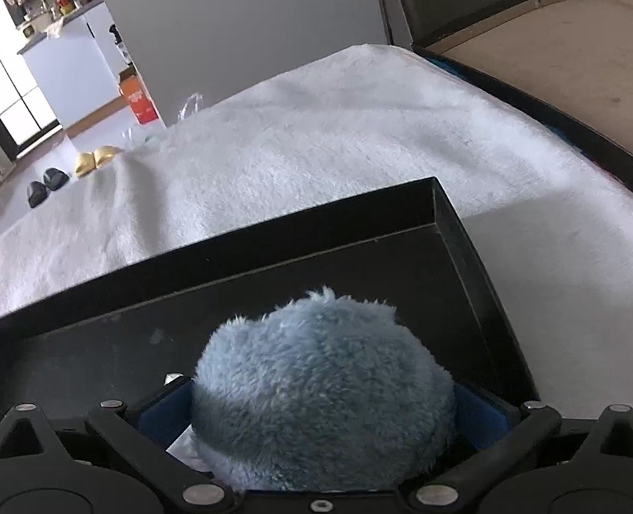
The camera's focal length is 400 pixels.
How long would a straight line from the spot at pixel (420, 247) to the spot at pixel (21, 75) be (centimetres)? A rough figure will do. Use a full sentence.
The spot at pixel (21, 75) lies at a distance from the spot at pixel (420, 247) of about 306 cm.
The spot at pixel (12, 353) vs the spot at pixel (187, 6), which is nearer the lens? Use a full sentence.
Looking at the spot at pixel (12, 353) and the spot at pixel (187, 6), the camera sits closer to the spot at pixel (12, 353).
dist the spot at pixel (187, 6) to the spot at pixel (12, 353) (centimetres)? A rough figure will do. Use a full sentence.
Between the spot at pixel (187, 6) and the spot at pixel (12, 353), the distance is 117 cm.
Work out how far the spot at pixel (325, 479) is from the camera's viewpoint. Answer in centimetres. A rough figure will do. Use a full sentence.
The camera depth at the spot at pixel (325, 479) is 9 cm.
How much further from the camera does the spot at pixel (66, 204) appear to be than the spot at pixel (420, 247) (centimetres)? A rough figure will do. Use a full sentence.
Along the optical axis, the spot at pixel (66, 204) is offset behind the spot at pixel (420, 247) by 20 cm.
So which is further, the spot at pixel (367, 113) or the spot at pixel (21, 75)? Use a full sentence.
Of the pair the spot at pixel (367, 113) and the spot at pixel (21, 75), the one farther out is the spot at pixel (21, 75).
